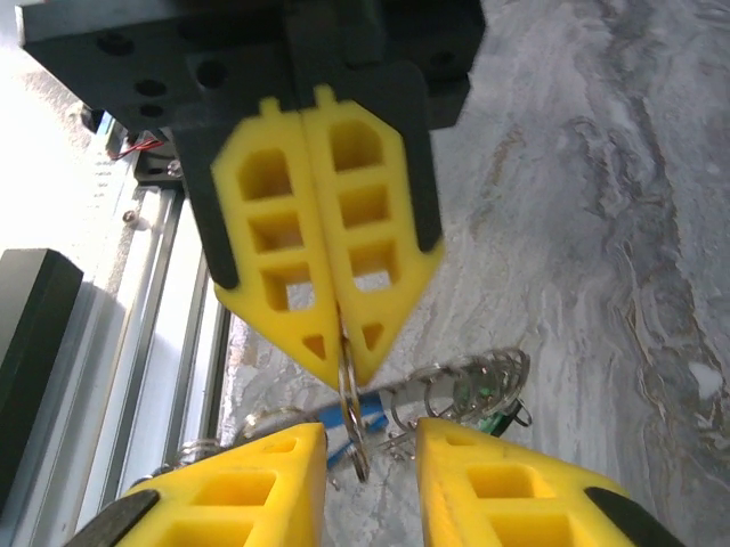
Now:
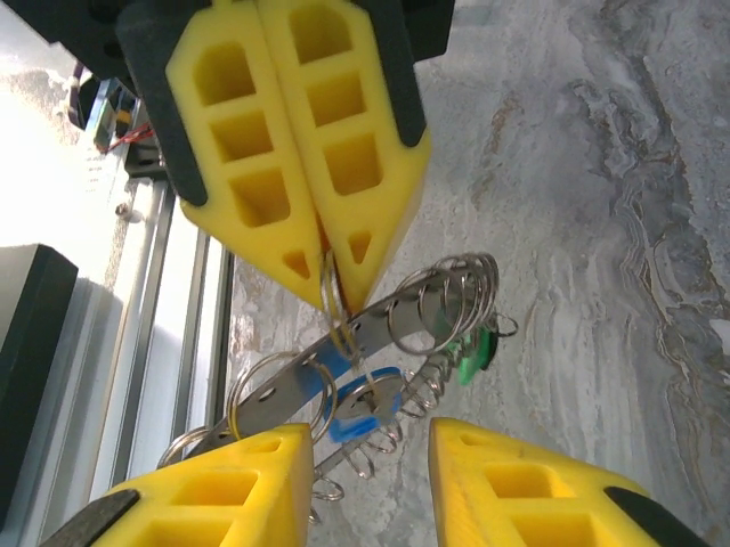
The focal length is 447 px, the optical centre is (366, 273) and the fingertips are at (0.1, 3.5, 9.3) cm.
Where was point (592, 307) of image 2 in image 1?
[578, 343]
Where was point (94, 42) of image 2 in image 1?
[132, 106]
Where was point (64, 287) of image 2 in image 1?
[69, 292]
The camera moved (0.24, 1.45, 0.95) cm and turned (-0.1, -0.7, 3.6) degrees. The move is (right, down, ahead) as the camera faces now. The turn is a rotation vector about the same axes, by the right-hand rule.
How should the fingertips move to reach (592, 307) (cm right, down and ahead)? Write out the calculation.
Same point in image 1: (578, 343)
Lens distortion: small
With the camera's turn undone = (578, 343) rotated by (0.1, 0.7, -3.6) degrees = (589, 329)
Shift in y = 329 - 307 = 22 px
Pixels from centre = 329 - 273 = 56 px
Depth = (focal length · move down - pixels from centre · move ahead) / shift = (447 · 1.45 - 56 · 0.95) / 22 = (648.15 - 53.2) / 22 = 594.95 / 22 = 27.0 cm
Right of the camera ≈ 13.8 cm
Down from the camera ≈ 2.0 cm
From the fingertips = (right, down, depth) - fingertips = (13.8, 2.0, 27.0) - (0.1, 3.5, 9.3) = (13.7, -1.5, 17.7) cm
Would the fingertips close on that exact spot? no
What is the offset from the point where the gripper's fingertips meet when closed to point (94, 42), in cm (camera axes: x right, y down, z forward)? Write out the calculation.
Same point in image 1: (132, 106)
Lens distortion: small
With the camera's turn undone = (132, 106) rotated by (0.1, 0.7, -3.6) degrees = (129, 121)
Shift in y = 121 - 42 = 79 px
Pixels from centre = 121 - 273 = -152 px
Depth = (focal length · move down - pixels from centre · move ahead) / shift = (447 · 1.45 - (-152) · 0.95) / 79 = (648.15 - (-144.4)) / 79 = 792.55 / 79 = 10.0 cm
Right of the camera ≈ -6.2 cm
Down from the camera ≈ -5.3 cm
From the fingertips = (right, down, depth) - fingertips = (-6.2, -5.3, 10.0) - (0.1, 3.5, 9.3) = (-6.3, -8.8, 0.7) cm
Would the fingertips close on that exact spot? no
